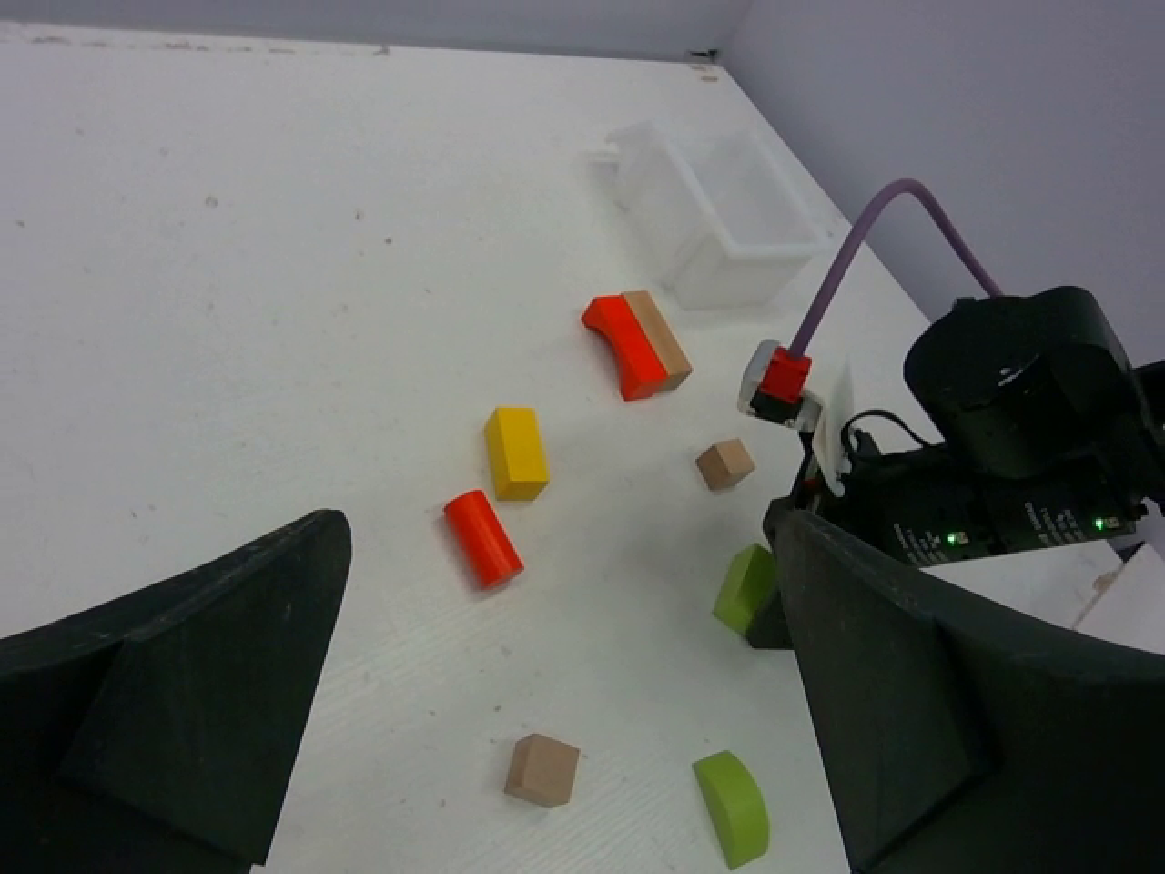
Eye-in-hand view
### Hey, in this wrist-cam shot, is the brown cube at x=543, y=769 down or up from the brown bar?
down

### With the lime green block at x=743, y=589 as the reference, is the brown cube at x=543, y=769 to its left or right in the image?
left

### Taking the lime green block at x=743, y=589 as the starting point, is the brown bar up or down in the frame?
up

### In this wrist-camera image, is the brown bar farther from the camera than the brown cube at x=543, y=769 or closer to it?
farther

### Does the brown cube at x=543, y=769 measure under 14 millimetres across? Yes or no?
No.

